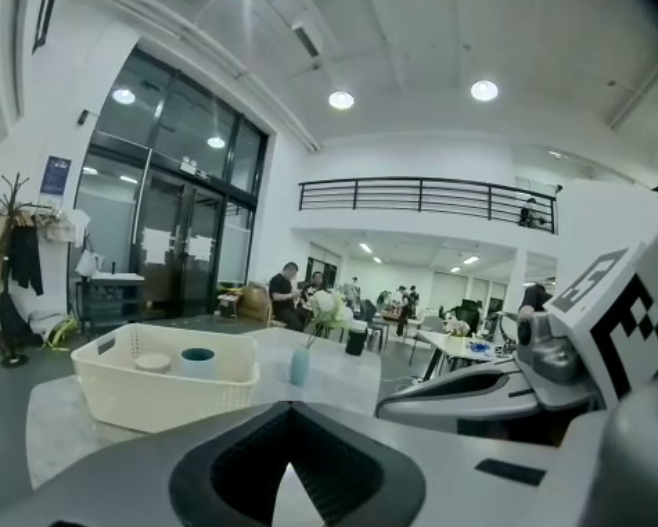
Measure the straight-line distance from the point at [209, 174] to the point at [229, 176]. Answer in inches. 17.0 in.
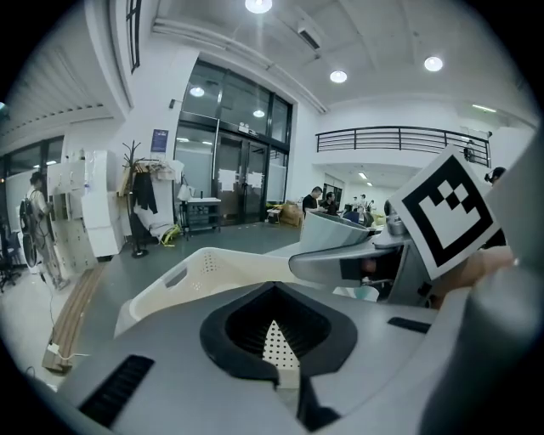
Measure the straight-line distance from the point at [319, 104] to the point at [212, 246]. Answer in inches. 226.6 in.
